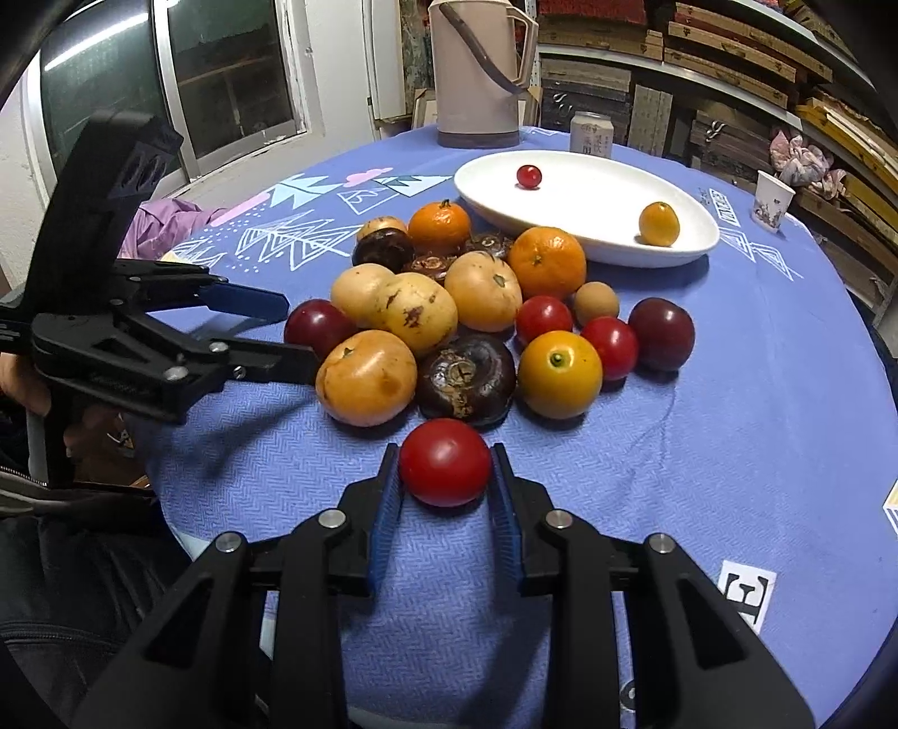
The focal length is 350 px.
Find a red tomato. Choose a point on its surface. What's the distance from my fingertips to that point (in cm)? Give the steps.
Where the fingertips would meet: at (446, 464), depth ≈ 12.9 cm
Red tomato: at (444, 470), depth ≈ 10.0 cm
Forward = object depth - fingertip depth = 10.0 - 12.9 = -2.9 cm
Right of the fingertips ≈ -0.1 cm
Down from the fingertips ≈ -0.6 cm
Distance = √(forward² + right² + down²) = √((-2.9)² + (-0.1)² + (-0.6)²) = 3.0 cm
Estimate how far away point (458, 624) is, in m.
0.092
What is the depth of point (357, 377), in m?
0.129
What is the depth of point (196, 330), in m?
0.214
